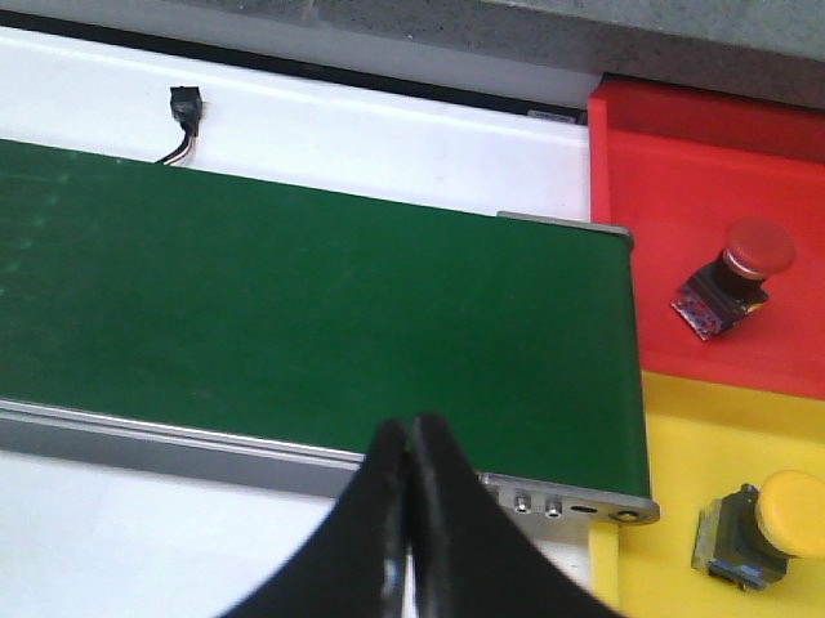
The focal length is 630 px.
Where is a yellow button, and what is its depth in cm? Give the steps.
Location: (772, 522)
Endpoints: (790, 470), (790, 555)
Size in pixels = 555 - 470 = 85 px
Physical size ≈ 3.6 cm
Depth = focal length · physical size / size in pixels = 630 · 3.6 / 85 = 26.7 cm
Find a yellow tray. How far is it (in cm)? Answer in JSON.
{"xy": [683, 439], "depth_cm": 36.6}
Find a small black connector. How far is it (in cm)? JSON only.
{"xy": [184, 108], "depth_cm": 46.7}
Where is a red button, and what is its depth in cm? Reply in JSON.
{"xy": [734, 276], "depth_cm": 36.5}
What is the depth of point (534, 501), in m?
0.280
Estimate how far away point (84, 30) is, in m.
0.518
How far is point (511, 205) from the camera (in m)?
0.456
